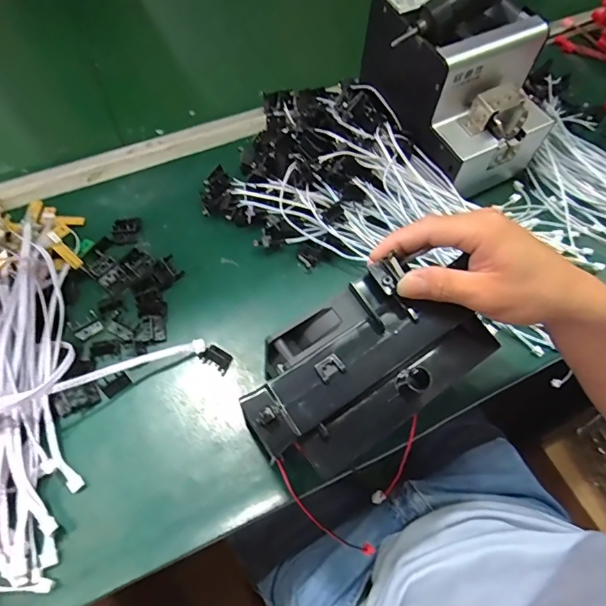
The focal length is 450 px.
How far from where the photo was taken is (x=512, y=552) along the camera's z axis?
392 millimetres

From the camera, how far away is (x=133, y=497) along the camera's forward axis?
14.79 inches

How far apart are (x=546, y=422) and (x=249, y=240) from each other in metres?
0.715

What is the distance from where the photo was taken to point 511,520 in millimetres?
433

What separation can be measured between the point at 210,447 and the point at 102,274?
0.206 metres

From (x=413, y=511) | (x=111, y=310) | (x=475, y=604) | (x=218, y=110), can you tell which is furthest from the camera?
(x=218, y=110)

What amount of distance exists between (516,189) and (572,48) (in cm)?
28.5

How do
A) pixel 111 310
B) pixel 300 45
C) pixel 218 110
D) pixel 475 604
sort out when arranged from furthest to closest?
1. pixel 218 110
2. pixel 300 45
3. pixel 111 310
4. pixel 475 604

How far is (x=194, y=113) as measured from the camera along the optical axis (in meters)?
0.577

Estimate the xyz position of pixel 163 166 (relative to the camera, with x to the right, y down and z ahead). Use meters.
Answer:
(-0.163, -0.160, 0.529)

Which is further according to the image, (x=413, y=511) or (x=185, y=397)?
(x=413, y=511)

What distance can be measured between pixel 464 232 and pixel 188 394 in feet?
0.897

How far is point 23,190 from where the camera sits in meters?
0.497

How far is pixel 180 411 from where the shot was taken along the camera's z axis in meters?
0.403

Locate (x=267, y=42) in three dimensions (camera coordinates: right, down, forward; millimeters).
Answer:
(-73, -548, 949)

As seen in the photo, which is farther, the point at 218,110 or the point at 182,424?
the point at 218,110

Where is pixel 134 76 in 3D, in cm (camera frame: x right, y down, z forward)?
(-22.4, -30.2, 60.4)

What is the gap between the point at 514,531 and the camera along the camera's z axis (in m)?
0.414

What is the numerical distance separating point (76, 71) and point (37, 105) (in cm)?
6.9

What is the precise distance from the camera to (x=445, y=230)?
27.9 centimetres

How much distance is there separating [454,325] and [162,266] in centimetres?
29.2

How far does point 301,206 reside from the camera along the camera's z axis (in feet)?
1.520

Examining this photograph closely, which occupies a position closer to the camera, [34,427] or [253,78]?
[34,427]
